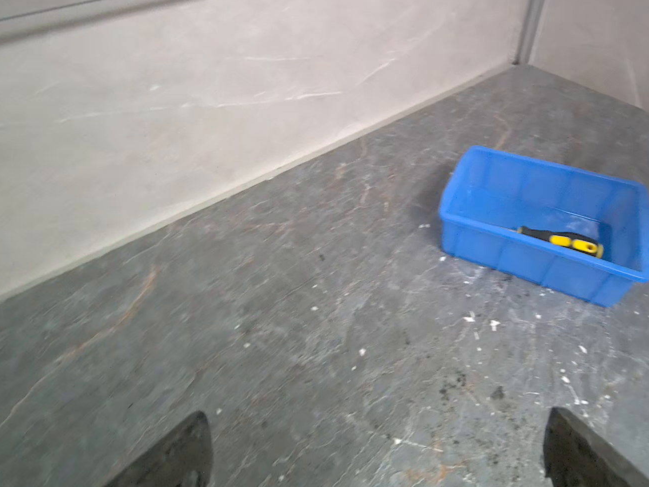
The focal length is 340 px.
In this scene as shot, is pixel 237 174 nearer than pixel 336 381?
No

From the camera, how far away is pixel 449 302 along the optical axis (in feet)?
1.111

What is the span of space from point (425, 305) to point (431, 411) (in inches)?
3.90

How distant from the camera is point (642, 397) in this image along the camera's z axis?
0.246 m

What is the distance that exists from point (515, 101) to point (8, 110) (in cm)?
70.1

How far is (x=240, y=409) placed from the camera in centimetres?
31.1

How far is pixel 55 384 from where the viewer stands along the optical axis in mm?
361

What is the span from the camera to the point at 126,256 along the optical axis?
0.463 meters

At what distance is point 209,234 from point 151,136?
131mm

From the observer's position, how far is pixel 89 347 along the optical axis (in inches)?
15.07

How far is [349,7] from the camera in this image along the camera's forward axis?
488 mm

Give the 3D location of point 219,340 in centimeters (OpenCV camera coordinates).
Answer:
(-10.1, 9.1, 35.9)

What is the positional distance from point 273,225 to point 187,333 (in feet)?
0.512

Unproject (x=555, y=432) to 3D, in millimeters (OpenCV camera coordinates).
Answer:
(59, 45, 76)

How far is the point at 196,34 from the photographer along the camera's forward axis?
0.423 meters

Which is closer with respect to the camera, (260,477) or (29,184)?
(260,477)

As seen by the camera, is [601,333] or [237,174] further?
[237,174]

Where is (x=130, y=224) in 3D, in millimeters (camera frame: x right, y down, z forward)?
(-253, -24, 499)

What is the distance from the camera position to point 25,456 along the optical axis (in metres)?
0.322

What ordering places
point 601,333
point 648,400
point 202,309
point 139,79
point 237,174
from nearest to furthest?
1. point 648,400
2. point 601,333
3. point 202,309
4. point 139,79
5. point 237,174

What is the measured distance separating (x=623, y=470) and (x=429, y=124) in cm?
57.5

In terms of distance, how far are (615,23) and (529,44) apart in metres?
0.156

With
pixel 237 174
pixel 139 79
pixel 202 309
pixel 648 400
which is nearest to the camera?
pixel 648 400
